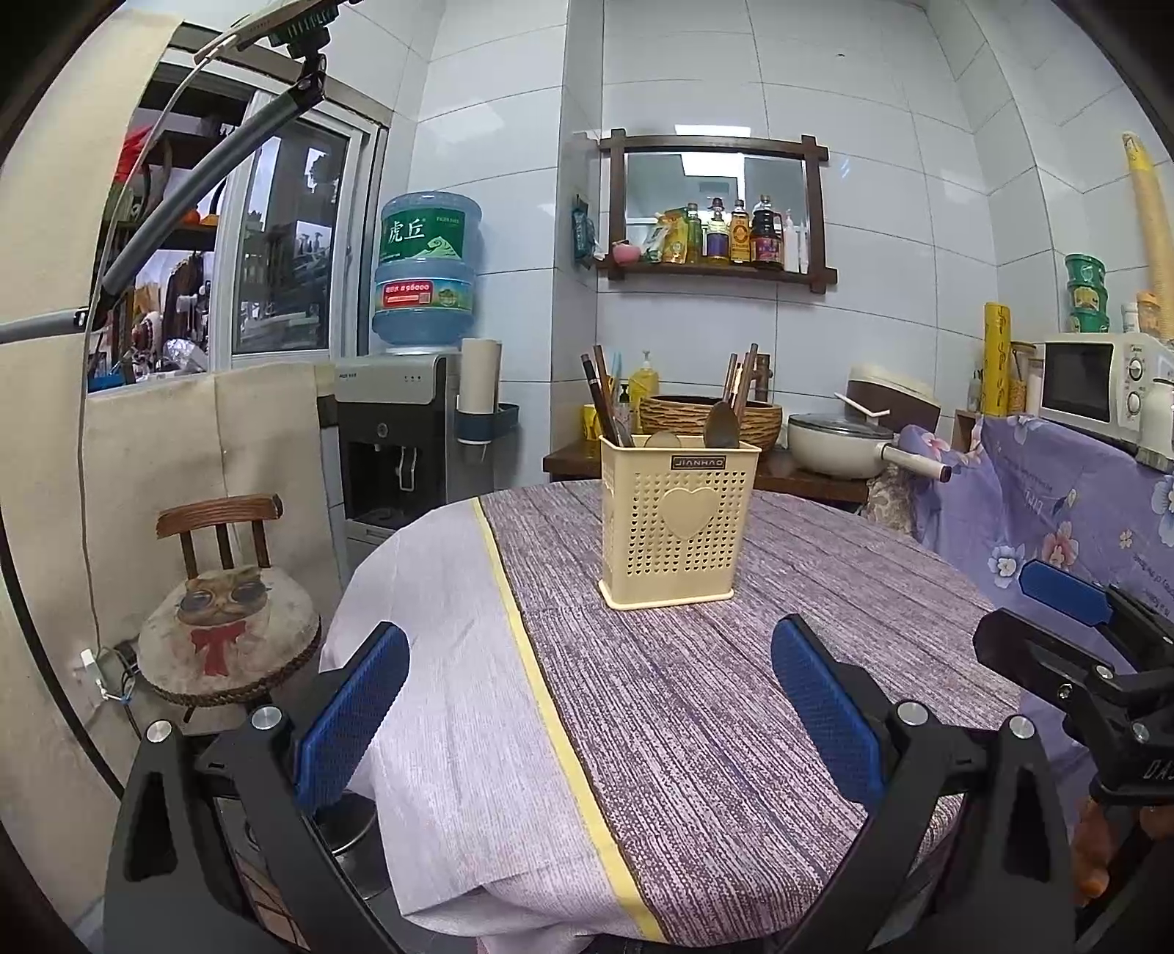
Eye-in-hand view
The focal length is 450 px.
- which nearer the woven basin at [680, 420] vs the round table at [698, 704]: The round table
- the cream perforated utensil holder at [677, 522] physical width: 137 millimeters
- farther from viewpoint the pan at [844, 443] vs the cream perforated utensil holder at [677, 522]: The pan
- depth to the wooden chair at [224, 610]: 491 millimeters
